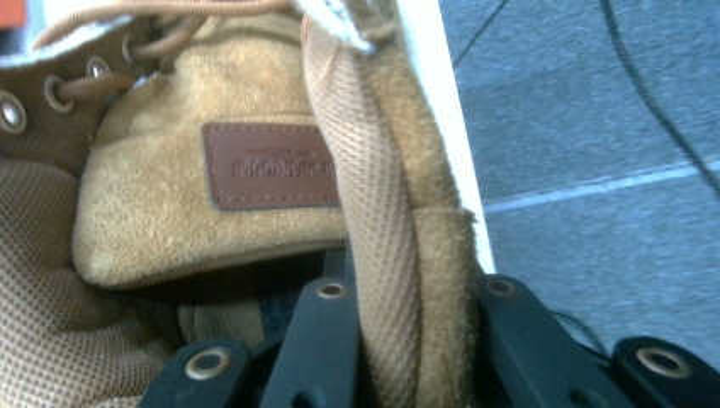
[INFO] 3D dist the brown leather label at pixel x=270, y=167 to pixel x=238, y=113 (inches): 0.7
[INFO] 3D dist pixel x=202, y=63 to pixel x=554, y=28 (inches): 37.2
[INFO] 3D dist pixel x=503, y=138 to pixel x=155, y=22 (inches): 33.8
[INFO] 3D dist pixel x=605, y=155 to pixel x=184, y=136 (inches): 36.4
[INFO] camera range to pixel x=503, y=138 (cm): 86.2
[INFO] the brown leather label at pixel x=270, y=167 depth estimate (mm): 97
